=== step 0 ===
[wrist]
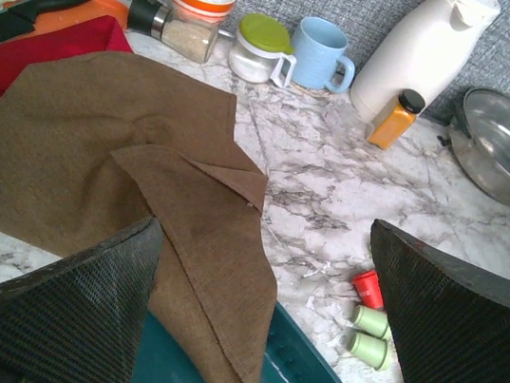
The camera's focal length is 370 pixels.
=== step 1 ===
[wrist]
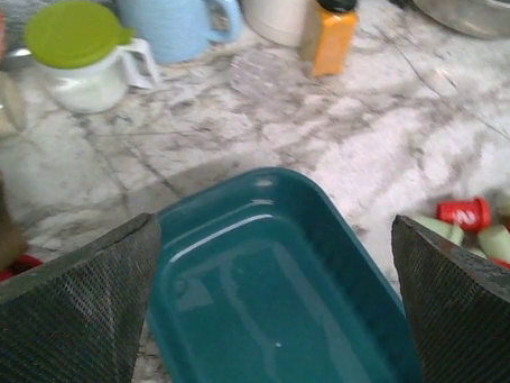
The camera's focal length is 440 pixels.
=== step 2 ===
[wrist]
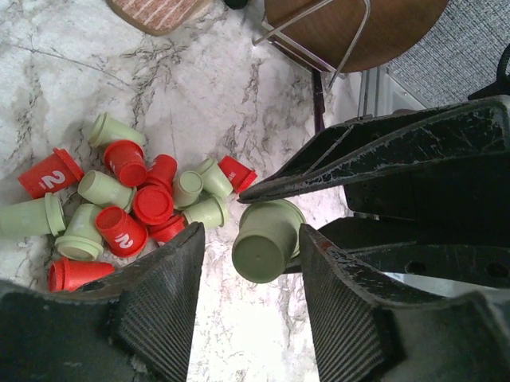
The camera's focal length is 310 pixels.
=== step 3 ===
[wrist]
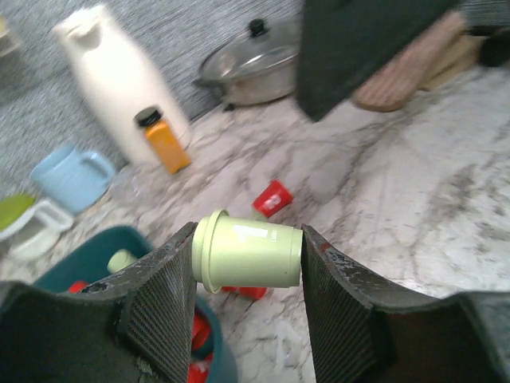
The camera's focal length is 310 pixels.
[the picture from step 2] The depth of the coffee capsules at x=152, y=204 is 279 millimeters.
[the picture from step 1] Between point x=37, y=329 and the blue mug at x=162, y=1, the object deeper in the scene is the blue mug at x=162, y=1.
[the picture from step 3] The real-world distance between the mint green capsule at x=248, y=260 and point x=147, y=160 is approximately 468 millimeters.
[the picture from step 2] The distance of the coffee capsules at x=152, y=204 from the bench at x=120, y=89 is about 154 millimeters.
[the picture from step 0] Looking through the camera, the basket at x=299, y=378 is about 385 millimeters away.
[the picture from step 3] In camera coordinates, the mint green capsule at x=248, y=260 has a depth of 123 millimeters.
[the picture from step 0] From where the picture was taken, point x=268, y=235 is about 482 millimeters away.
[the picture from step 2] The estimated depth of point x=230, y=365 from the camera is 310 millimeters.
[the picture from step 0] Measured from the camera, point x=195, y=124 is 473 millimeters away.
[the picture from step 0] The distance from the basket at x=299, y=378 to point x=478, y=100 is 661 millimeters.
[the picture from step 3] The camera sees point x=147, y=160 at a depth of 545 millimeters.
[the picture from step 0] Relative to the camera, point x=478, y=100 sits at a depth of 736 millimeters.
